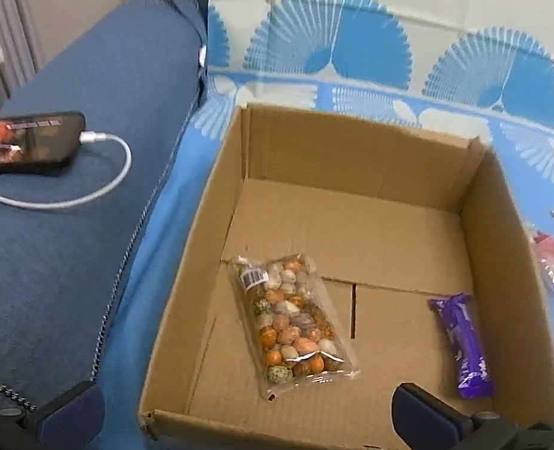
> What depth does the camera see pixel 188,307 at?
That's 0.321 metres.
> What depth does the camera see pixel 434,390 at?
That's 0.349 metres.
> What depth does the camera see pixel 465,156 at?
That's 0.451 metres.
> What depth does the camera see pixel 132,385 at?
That's 0.353 metres.
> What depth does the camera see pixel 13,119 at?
That's 0.356 metres.
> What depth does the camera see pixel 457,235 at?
That's 0.477 metres.
